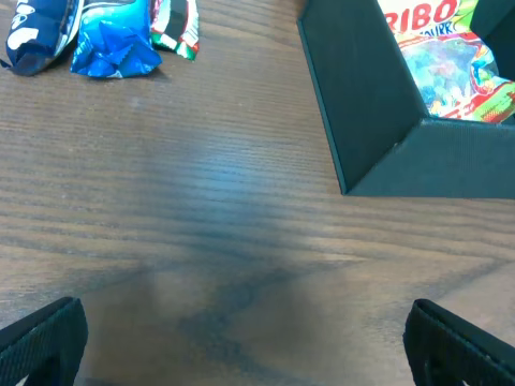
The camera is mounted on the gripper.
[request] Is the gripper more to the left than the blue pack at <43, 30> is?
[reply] no
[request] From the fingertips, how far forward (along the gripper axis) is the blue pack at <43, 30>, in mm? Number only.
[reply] 155
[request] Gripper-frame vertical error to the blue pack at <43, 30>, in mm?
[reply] 69 up
